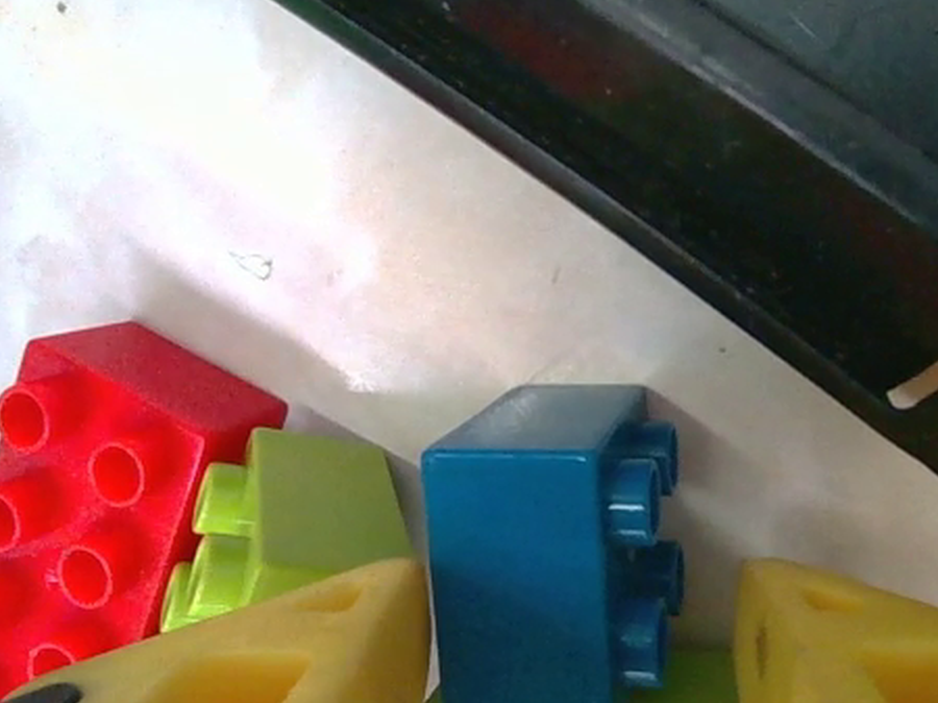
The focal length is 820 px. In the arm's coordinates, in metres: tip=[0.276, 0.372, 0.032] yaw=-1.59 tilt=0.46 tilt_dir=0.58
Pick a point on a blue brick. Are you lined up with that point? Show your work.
Blue brick: at (538, 564)
Spot straight below the gripper: (585, 600)
Offset right in the image ≈ -0.002 m
Offset up in the image ≈ 0.008 m
Image right, in the arm's axes = (cos(yaw), sin(yaw)) = (cos(-1.59), sin(-1.59)) = (-0.019, -1.000)
Image up, in the arm's axes = (-sin(yaw), cos(yaw)) = (1.000, -0.019)
Move = offset right * image right + offset up * image up = -0.002 * (-0.019, -1.000) + 0.008 * (1.000, -0.019) = (0.008, 0.002) m
Target = tip + move = (0.276, 0.372) + (0.008, 0.002) = (0.284, 0.374) m
Length of the move = sqrt(0.008^2 + 0.002^2) = 0.008 m
Lined up (within 0.02 m)? 0.008 < 0.02, so yes
